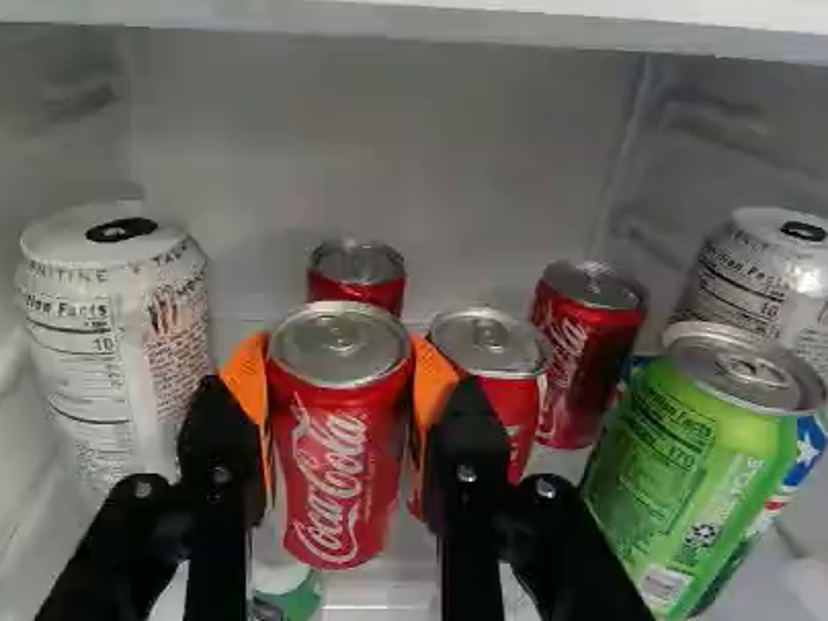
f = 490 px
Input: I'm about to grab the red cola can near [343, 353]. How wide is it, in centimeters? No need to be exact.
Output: 4
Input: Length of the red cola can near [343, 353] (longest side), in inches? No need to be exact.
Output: 3
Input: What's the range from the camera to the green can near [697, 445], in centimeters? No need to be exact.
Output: 17
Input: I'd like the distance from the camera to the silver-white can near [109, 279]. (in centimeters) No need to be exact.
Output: 16
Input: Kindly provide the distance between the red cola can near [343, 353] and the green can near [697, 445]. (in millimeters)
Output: 131
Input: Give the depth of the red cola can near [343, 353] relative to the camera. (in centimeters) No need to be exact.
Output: 14
